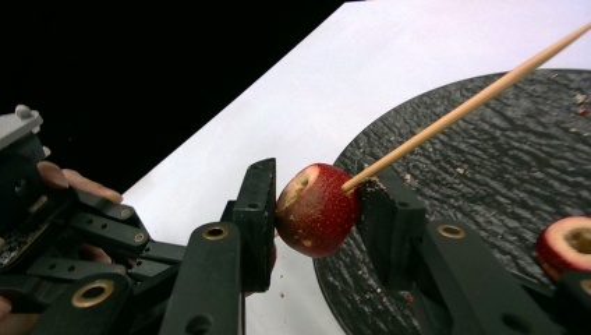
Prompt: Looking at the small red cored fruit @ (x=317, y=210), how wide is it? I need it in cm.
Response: 2.3cm

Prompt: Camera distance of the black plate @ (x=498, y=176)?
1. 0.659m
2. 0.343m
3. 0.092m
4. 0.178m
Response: 4. 0.178m

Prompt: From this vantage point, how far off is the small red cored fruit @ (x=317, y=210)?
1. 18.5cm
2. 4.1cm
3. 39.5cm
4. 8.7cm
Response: 4. 8.7cm

